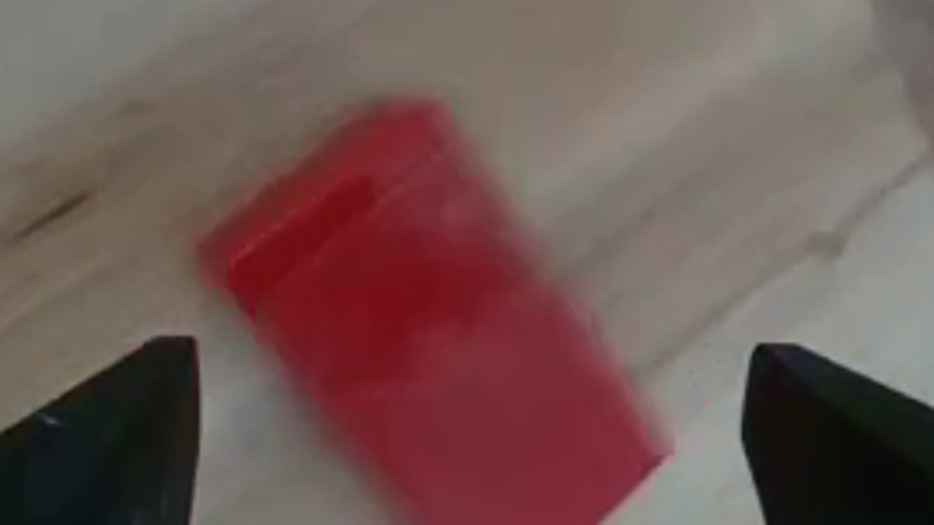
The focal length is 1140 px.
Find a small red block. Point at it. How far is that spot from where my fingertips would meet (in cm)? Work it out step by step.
Where the fingertips would meet: at (480, 387), depth ≈ 10.9 cm
Small red block: at (432, 348), depth ≈ 14.7 cm
Ahead = object depth − fingertip depth = 14.7 − 10.9 = 3.8 cm
Right of the fingertips ≈ -0.3 cm
Down from the fingertips ≈ 0.1 cm
Distance = √(ahead² + right² + down²) = √(3.8² + (-0.3)² + 0.1²) = 3.8 cm
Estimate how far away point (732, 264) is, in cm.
17.5
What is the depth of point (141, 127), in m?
0.142
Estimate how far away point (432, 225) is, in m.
0.147
